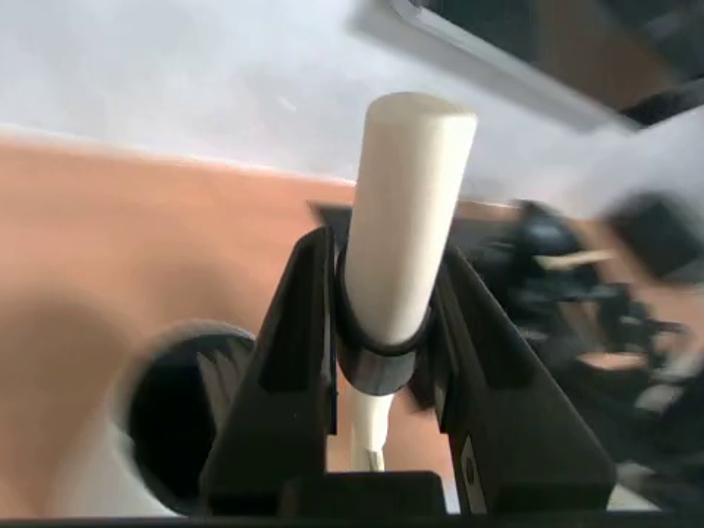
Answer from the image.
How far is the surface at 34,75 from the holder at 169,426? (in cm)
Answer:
Approximately 53.8 cm.
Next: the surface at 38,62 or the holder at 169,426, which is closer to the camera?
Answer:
The holder at 169,426, by the look of it.
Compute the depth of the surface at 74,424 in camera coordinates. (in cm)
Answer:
That's 45.7 cm.
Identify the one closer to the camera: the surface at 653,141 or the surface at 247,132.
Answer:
The surface at 247,132 is closer.
